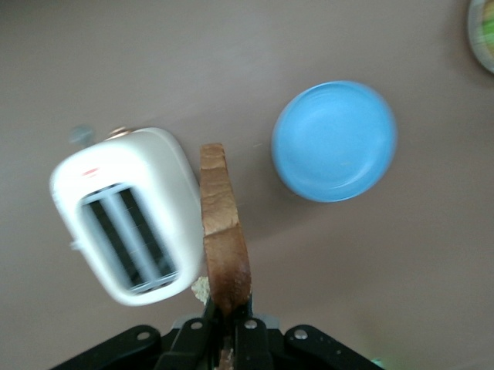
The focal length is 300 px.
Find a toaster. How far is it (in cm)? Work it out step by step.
Pixel: (126, 215)
Opposite edges: (103, 141), (169, 297)
Size in the image = √((169 − 103)² + (297 − 141)²) = 169 px
Actual size ≈ 21.9 cm
Depth = focal length × actual size / size in the image = 300 × 21.9 / 169 = 38.9 cm
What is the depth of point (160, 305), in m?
0.591
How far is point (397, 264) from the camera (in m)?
0.583
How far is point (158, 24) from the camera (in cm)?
45.8
